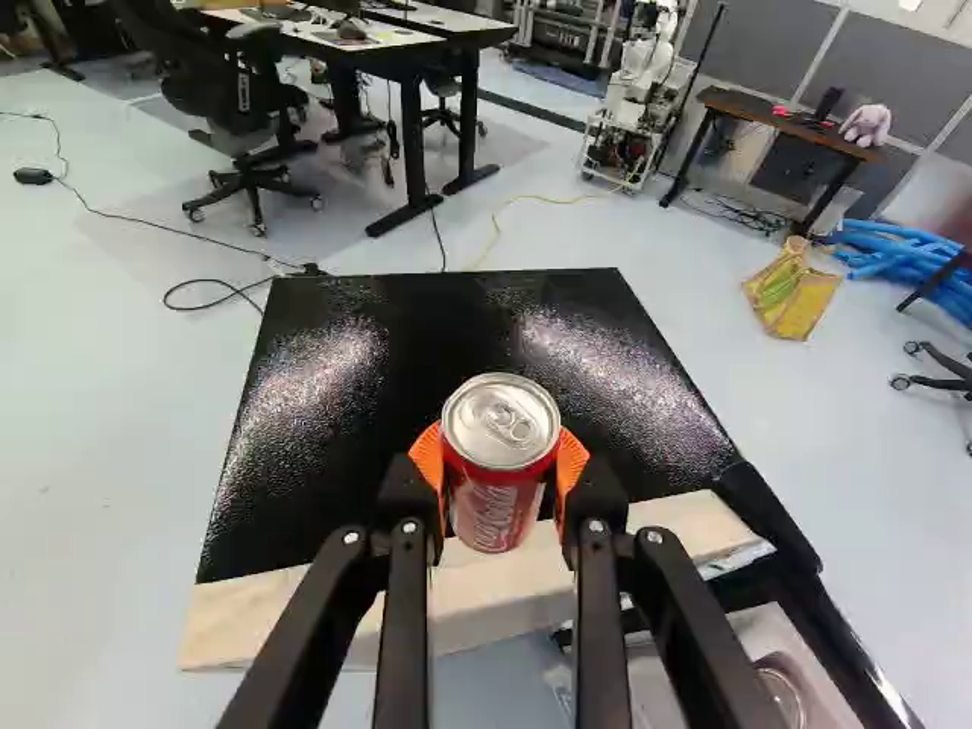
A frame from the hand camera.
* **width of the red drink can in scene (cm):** 5
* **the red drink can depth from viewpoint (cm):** 17
